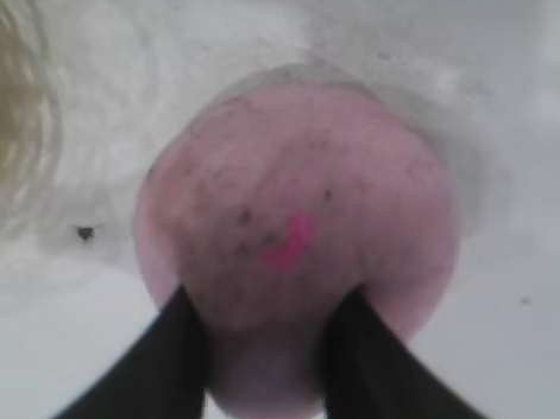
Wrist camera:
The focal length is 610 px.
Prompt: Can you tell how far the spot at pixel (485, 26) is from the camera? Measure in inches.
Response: 4.5 in

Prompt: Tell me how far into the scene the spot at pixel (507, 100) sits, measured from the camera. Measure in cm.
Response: 12.0 cm

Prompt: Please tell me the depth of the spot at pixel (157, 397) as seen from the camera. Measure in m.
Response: 0.082 m

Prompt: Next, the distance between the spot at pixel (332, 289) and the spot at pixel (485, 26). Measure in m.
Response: 0.058 m

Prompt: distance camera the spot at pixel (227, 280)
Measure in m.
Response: 0.103 m

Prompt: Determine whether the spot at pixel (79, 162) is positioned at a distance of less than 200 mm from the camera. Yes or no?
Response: Yes

